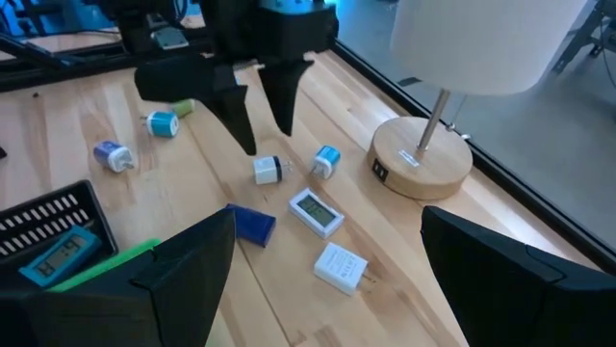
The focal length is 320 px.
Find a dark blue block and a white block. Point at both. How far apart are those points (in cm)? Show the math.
Dark blue block: pixel (255, 225), depth ≈ 35.8 cm
White block: pixel (339, 265), depth ≈ 32.5 cm
Difference in the image plane ≈ 9.9 cm
Depth difference = 35.8 − 32.5 = 3.3 cm
Total distance = √(difference in the image plane² + depth difference²) = √(9.9² + 3.3²) = 10.4 cm
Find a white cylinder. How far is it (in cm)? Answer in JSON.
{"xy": [475, 46], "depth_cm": 26.4}
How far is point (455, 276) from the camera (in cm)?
8.8
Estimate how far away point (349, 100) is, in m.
0.56
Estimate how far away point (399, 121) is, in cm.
47.7
